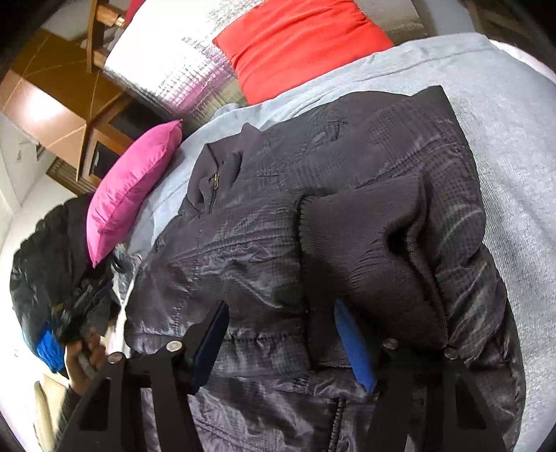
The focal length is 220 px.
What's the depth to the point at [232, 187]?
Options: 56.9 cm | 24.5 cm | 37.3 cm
24.5 cm
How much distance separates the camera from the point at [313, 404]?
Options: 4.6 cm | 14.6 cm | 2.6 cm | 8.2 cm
8.2 cm
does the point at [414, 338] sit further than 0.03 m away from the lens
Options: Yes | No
Yes
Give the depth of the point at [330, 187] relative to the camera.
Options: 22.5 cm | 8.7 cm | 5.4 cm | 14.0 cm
14.0 cm
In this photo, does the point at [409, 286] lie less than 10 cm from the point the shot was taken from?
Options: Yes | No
Yes
